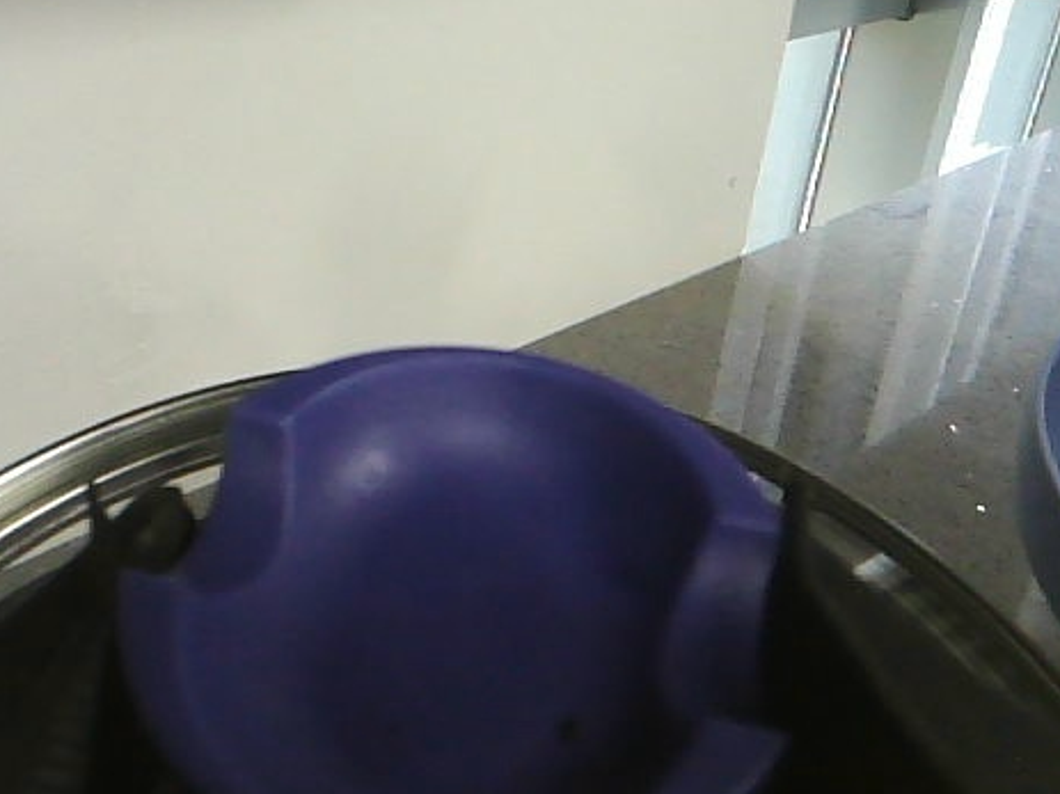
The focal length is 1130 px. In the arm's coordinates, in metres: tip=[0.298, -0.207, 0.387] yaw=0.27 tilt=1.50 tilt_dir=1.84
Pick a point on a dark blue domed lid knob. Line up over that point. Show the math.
Dark blue domed lid knob: at (452, 609)
Where the gripper would land: (459, 574)
Error right in the picture ≈ -0.001 m
Error up in the picture ≈ -0.010 m
Picture right, in the arm's axes = (cos(yaw), sin(yaw)) = (cos(0.27), sin(0.27)) = (0.964, 0.267)
Picture up, in the arm's axes = (-sin(yaw), cos(yaw)) = (-0.267, 0.964)
Move = error right × picture right + error up × picture up = -0.001 × (0.964, 0.267) + (-0.010) × (-0.267, 0.964) = (0.002, -0.010) m
Goal = tip + move = (0.298, -0.207) + (0.002, -0.010) = (0.300, -0.217) m
Distance to move = √(0.002² + (-0.010)²) = 0.010 m
Lined up already (within 0.02 m)? 0.010 < 0.02, so yes
